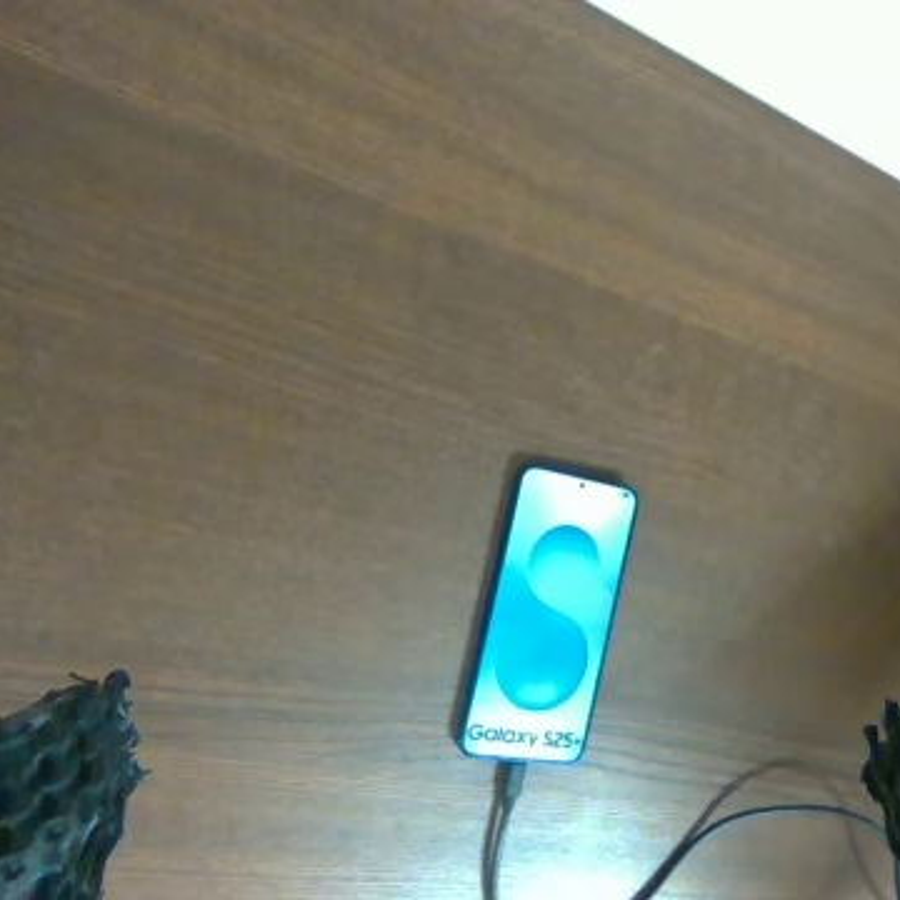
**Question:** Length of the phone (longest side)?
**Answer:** about 0.156 m

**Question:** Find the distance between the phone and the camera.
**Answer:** about 0.446 m

